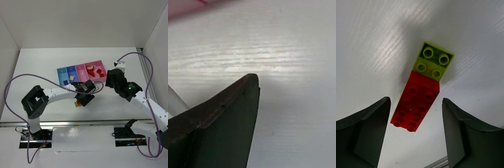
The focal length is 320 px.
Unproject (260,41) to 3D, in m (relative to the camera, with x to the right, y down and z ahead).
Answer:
(0.009, -0.046, 0.350)

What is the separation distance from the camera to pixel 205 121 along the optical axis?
9.6 cm

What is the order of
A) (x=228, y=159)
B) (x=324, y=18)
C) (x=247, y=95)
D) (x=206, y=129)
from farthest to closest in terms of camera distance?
(x=324, y=18)
(x=247, y=95)
(x=228, y=159)
(x=206, y=129)

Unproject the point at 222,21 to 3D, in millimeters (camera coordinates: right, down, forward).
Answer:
(-31, -69, 362)

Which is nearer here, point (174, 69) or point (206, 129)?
point (206, 129)

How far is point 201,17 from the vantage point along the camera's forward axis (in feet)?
1.209

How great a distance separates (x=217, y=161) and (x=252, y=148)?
26.1 cm

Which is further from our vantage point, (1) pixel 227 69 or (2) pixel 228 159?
(1) pixel 227 69

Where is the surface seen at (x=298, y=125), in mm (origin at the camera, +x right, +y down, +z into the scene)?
(49, 43, 342)

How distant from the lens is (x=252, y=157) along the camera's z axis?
14.10 inches

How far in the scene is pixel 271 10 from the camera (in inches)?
13.61

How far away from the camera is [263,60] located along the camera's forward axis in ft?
1.150

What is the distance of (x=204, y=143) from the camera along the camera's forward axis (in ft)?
0.296

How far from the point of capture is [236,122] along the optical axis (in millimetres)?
119

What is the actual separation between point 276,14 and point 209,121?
0.868 feet

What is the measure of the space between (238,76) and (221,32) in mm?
51

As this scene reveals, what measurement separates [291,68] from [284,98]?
0.034m

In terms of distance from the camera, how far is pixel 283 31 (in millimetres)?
343

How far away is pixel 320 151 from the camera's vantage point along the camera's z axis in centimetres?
33.7

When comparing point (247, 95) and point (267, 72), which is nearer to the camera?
point (247, 95)

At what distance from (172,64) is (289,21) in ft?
0.458

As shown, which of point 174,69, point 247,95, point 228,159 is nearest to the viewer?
point 228,159
